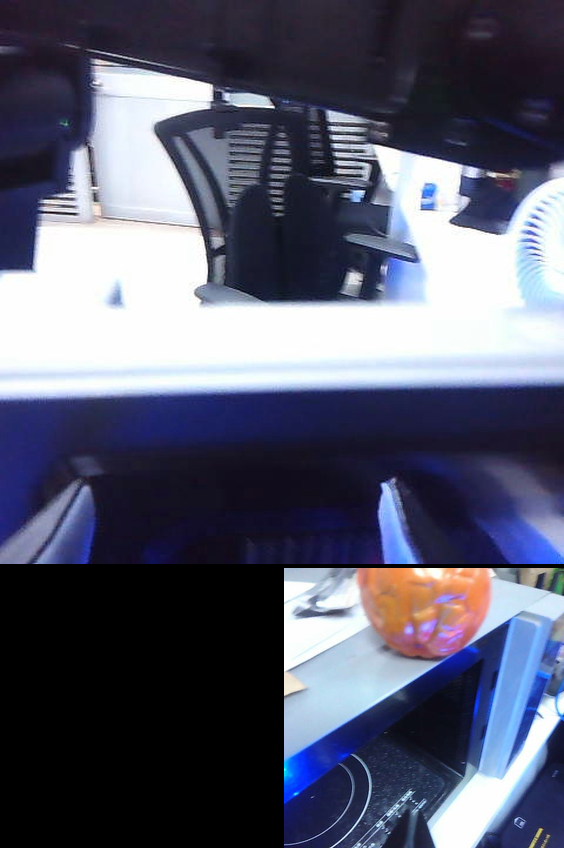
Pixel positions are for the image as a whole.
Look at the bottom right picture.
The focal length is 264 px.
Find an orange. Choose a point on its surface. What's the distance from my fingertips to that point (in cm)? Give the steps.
Where the fingertips would meet: pixel (413, 814), depth ≈ 9.5 cm
Orange: pixel (424, 608), depth ≈ 12.9 cm
Forward = object depth - fingertip depth = 12.9 - 9.5 = 3.4 cm
Right of the fingertips ≈ 0.2 cm
Down from the fingertips ≈ -8.7 cm
Total distance = sqrt(forward^2 + right^2 + down^2) = sqrt(3.4^2 + 0.2^2 + (-8.7)^2) = 9.3 cm
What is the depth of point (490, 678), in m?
0.27
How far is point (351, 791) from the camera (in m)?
0.34
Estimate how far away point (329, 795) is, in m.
0.33
